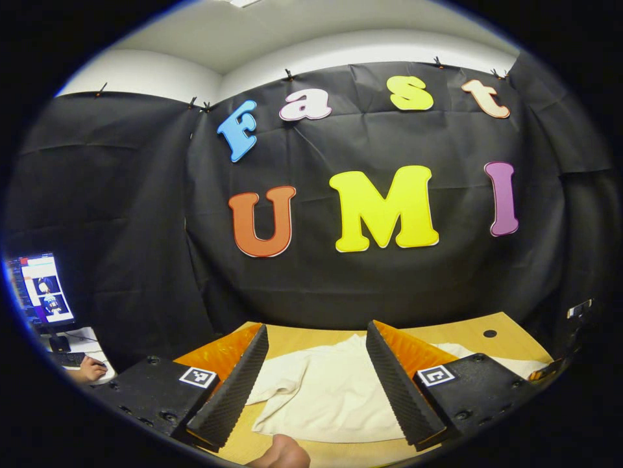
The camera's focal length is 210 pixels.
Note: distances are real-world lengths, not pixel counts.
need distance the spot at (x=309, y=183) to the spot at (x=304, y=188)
Roughly 2.7 centimetres.

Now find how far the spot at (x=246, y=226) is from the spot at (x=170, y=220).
Roughly 42.0 centimetres.

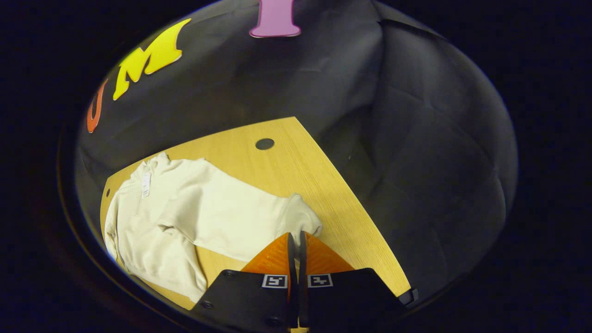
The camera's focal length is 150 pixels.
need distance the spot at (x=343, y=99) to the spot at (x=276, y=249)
Roughly 64.6 centimetres.

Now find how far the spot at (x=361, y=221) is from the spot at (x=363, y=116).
Roughly 59.7 centimetres.

